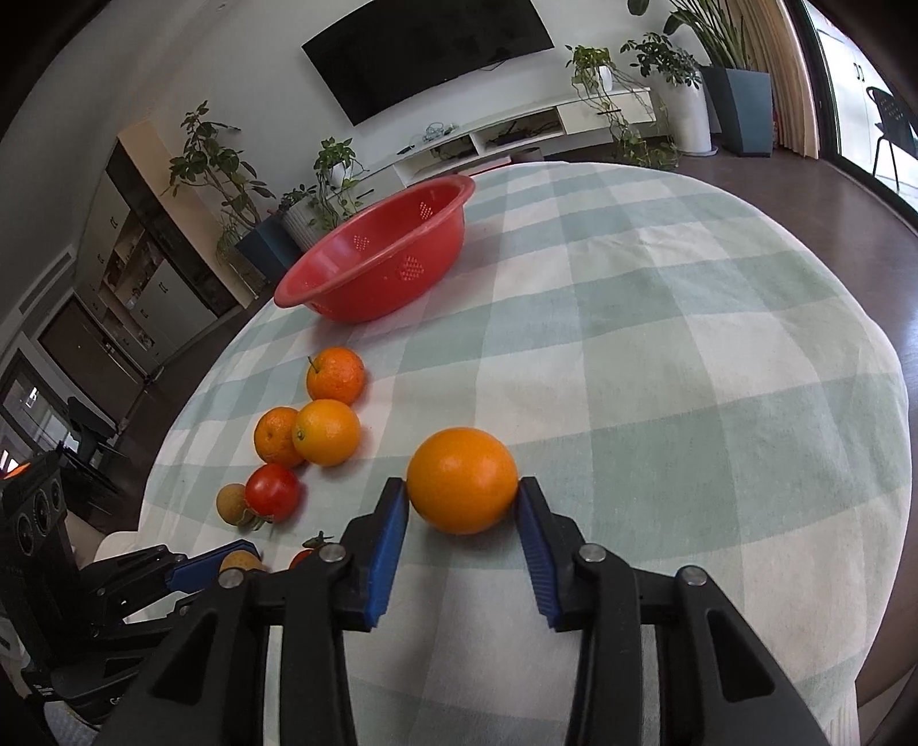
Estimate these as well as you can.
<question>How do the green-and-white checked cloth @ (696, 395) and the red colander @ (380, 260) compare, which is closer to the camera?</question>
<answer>the green-and-white checked cloth</answer>
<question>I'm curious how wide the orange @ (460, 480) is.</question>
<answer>3.7 cm</answer>
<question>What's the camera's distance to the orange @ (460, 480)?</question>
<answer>10.8 cm</answer>
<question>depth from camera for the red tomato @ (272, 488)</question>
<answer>16.2 cm</answer>
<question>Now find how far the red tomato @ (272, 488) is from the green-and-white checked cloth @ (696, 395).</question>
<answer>20.3 cm</answer>
